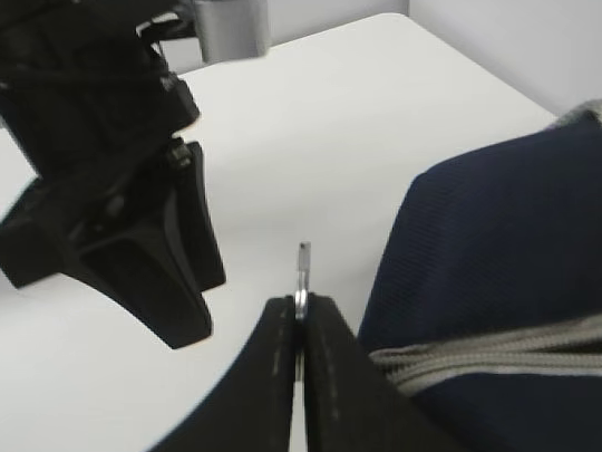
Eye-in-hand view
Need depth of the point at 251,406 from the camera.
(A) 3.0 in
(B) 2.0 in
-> (A) 3.0 in
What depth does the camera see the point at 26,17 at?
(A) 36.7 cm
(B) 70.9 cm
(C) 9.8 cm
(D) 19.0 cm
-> (D) 19.0 cm
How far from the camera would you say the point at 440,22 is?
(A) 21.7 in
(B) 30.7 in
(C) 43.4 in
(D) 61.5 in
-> (B) 30.7 in
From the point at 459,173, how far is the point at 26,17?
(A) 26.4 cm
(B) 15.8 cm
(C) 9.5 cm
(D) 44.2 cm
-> (B) 15.8 cm
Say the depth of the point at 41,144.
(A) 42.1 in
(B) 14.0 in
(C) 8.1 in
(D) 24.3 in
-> (C) 8.1 in
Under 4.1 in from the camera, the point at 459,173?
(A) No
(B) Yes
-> (A) No
